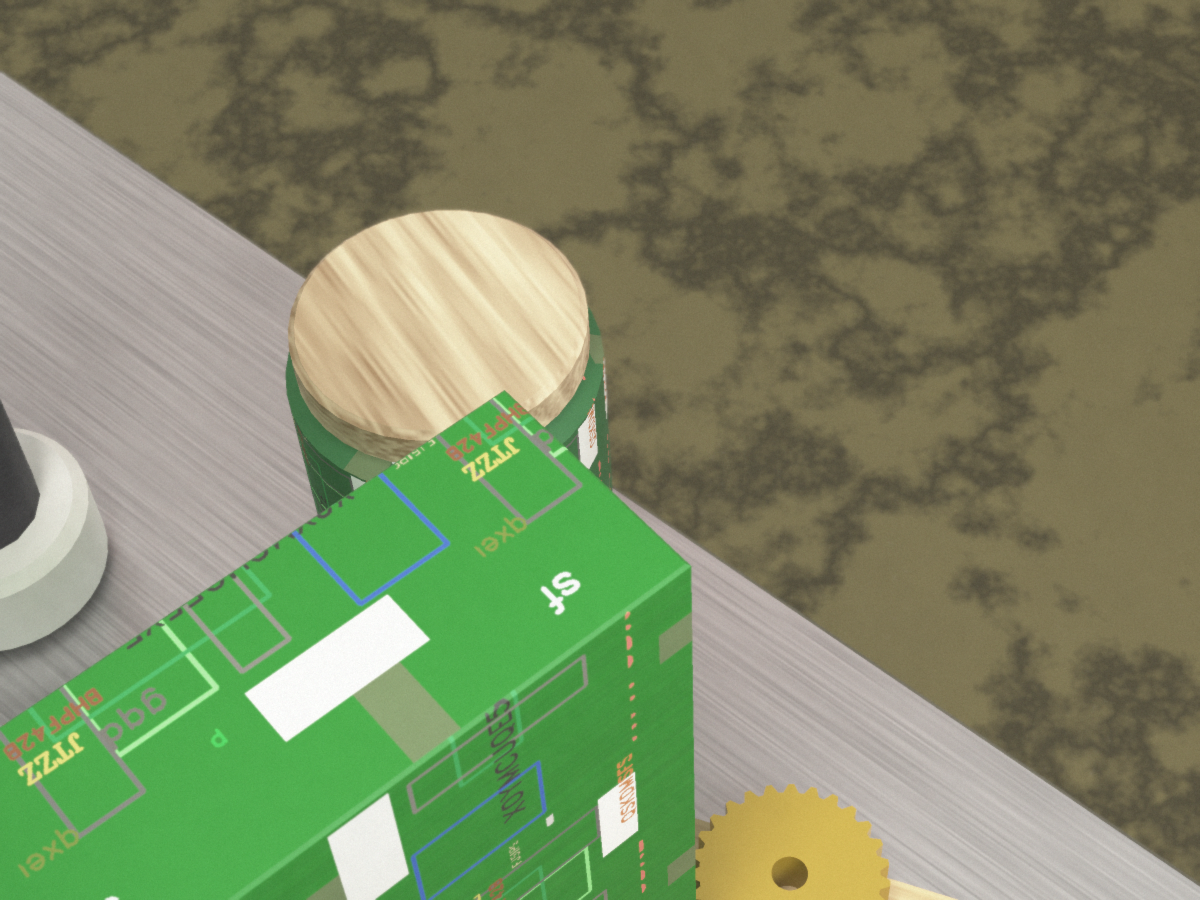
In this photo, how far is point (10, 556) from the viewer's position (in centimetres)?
65.4

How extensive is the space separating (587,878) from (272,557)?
11.6 cm

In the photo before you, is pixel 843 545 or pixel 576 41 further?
pixel 576 41

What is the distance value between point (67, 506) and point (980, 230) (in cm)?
119.2

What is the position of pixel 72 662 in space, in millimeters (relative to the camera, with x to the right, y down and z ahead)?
(-166, 67, 672)

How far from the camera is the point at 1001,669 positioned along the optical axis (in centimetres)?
149.3

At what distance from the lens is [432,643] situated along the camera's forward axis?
1.359 ft

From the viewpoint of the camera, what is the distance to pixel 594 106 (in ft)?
6.052

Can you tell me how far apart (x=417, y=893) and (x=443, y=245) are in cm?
21.4

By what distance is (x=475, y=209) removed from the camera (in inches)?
70.00

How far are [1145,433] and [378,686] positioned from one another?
1.286 metres

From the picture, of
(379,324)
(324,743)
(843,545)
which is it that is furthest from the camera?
(843,545)

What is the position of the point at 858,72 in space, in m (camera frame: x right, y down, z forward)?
(0.225, -0.328, 1.856)

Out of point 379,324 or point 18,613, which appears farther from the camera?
point 18,613

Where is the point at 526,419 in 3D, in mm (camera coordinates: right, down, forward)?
(-15, -6, 446)

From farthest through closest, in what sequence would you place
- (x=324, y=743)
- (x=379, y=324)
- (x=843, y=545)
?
(x=843, y=545) > (x=379, y=324) > (x=324, y=743)

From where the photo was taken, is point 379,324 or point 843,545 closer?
point 379,324

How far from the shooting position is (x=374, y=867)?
16.26 inches

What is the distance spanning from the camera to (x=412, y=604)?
42.0cm

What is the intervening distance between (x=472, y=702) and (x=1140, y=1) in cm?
163.4

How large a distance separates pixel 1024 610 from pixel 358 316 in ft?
3.367

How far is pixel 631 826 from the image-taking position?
48.7 centimetres

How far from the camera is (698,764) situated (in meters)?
0.641
